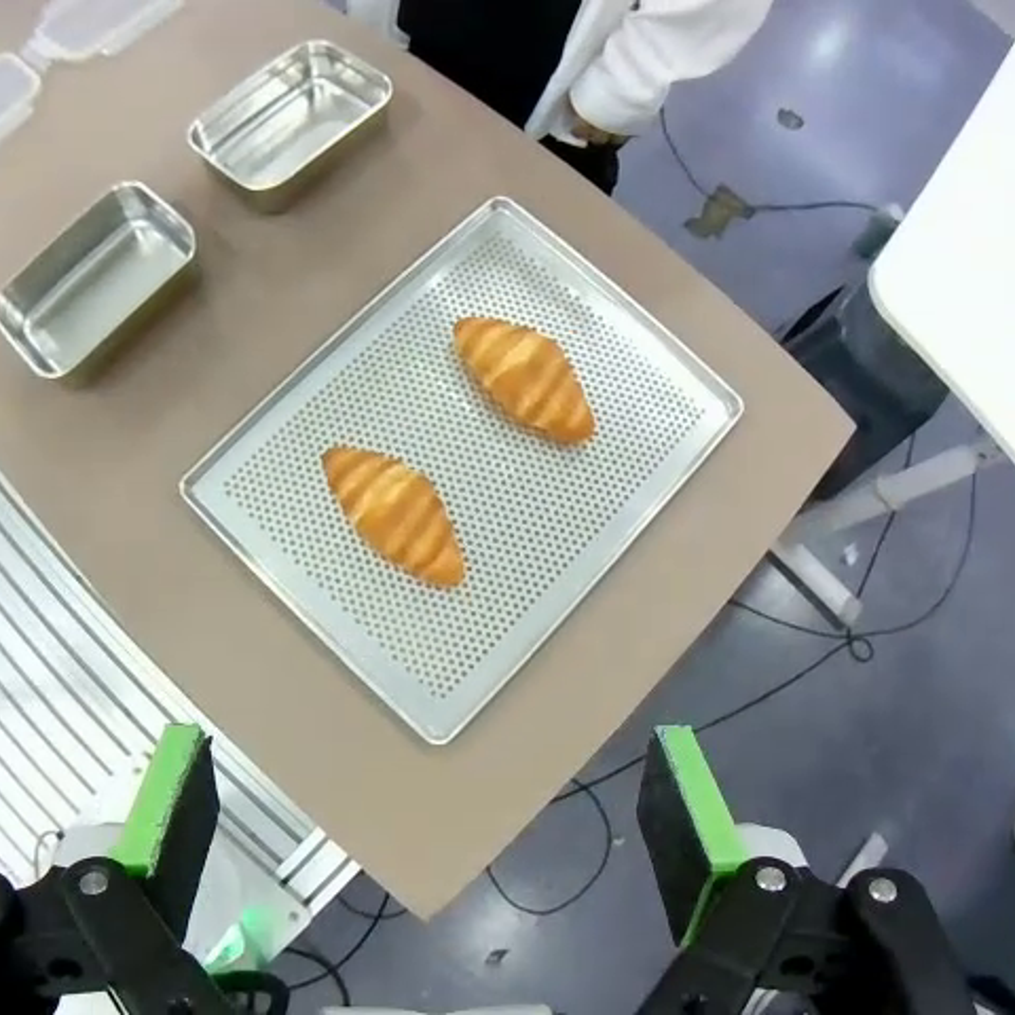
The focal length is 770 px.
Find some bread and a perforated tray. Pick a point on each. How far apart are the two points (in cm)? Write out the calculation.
Bread: pixel (394, 506), depth ≈ 58.6 cm
Perforated tray: pixel (544, 512), depth ≈ 63.7 cm
Difference in the image plane ≈ 12.2 cm
Depth difference = 63.7 - 58.6 = 5.1 cm
Straight-line distance = sqrt(difference in the image plane^2 + depth difference^2) = sqrt(12.2^2 + 5.1^2) = 13.2 cm
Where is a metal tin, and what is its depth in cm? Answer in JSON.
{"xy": [294, 117], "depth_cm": 70.9}
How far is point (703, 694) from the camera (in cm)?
149.4
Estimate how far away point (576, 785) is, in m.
1.450
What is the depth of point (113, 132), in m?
0.705
